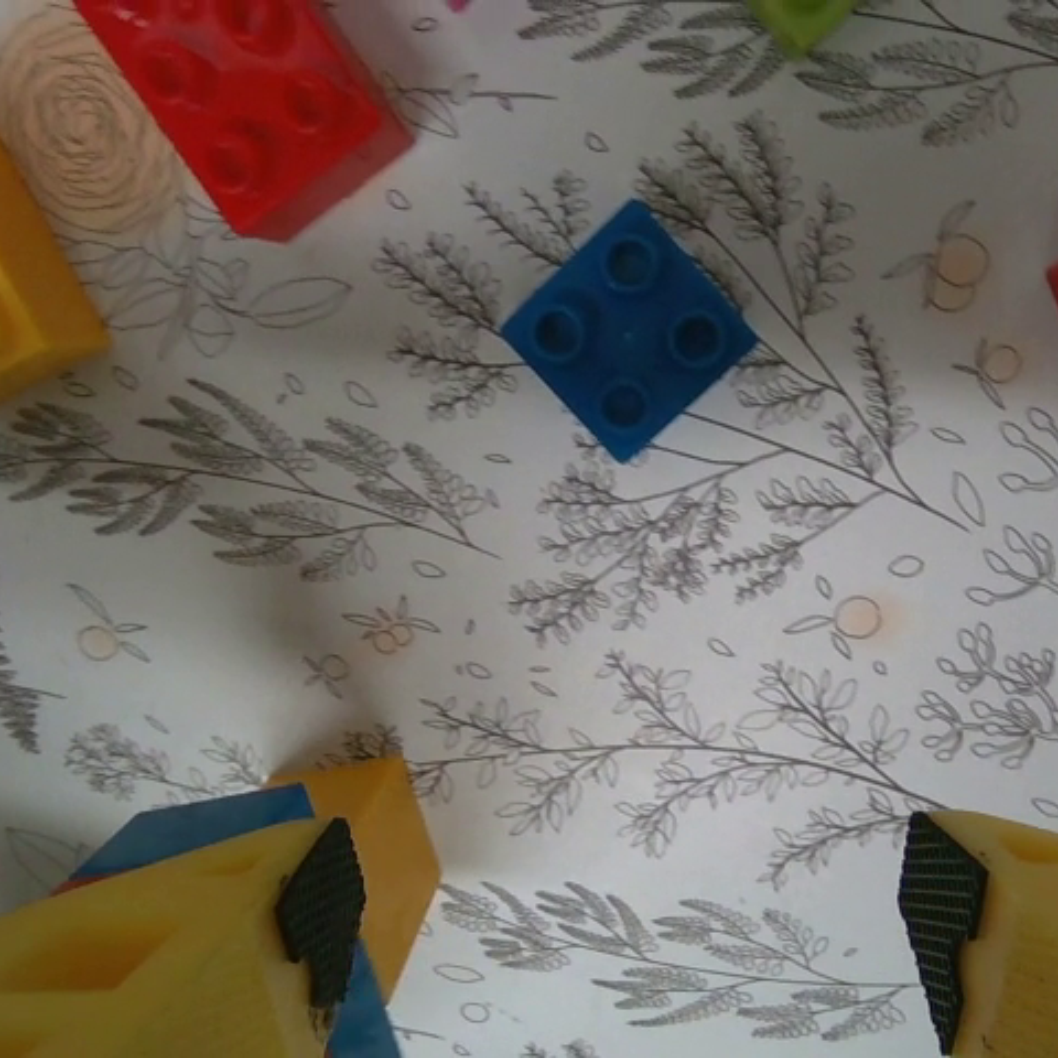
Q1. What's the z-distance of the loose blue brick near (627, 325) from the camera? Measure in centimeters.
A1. Close to 14 centimeters.

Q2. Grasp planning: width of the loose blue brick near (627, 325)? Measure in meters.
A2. Around 0.03 meters, I'd say.

